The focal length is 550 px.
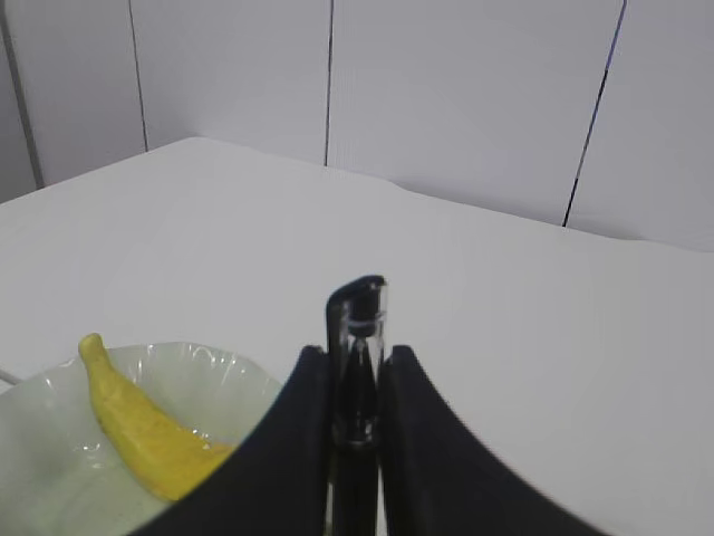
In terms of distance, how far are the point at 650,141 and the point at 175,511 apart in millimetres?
802

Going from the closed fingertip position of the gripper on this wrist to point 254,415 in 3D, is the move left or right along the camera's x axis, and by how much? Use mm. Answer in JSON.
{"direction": "left", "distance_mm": 73}

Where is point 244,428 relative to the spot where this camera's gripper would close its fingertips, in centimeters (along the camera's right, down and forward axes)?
(-8.0, 10.4, 27.1)

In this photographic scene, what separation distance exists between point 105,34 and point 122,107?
0.14 m

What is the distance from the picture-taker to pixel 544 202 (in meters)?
0.83

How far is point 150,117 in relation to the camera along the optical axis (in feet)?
3.67

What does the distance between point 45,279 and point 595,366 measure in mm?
572

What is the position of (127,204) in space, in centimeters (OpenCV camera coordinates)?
(-32.7, -5.9, 77.8)

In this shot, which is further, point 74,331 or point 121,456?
point 74,331

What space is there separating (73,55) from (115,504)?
41.48 inches

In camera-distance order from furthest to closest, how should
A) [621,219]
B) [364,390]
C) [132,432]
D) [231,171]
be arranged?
[231,171], [621,219], [132,432], [364,390]

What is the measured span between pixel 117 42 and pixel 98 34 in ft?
0.16

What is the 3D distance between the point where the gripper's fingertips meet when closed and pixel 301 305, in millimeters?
465

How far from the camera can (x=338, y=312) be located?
0.11m

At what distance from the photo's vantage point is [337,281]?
628 millimetres

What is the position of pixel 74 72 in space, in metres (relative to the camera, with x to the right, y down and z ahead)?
(-0.597, -0.366, 1.158)

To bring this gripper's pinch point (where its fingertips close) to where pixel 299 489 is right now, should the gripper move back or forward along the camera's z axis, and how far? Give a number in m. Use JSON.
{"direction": "back", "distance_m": 0.053}

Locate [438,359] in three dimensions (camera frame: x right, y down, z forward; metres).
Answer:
(0.075, 0.106, 0.516)

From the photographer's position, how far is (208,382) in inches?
16.32

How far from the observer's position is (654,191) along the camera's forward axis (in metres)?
0.76

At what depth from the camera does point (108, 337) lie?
1.689 feet

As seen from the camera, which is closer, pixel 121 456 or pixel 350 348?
pixel 350 348

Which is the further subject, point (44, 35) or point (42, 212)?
point (44, 35)

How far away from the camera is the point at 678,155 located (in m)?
0.73

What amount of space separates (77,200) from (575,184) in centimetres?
71.5

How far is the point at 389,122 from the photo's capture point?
887 millimetres

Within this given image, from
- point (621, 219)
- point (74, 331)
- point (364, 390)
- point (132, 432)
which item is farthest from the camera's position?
point (621, 219)
